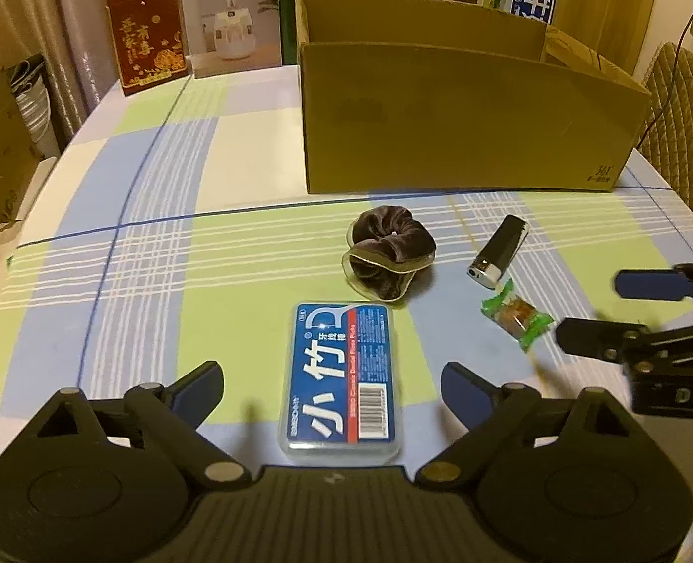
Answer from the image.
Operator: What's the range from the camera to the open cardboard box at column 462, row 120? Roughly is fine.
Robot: 10 in
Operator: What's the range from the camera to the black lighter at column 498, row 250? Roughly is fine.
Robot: 10 in
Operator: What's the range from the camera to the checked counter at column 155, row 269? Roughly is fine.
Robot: 10 in
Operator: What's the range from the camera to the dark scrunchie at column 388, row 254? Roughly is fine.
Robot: 9 in
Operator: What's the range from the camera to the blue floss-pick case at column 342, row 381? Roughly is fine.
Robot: 7 in
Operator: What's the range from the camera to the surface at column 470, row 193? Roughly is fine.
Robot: 12 in
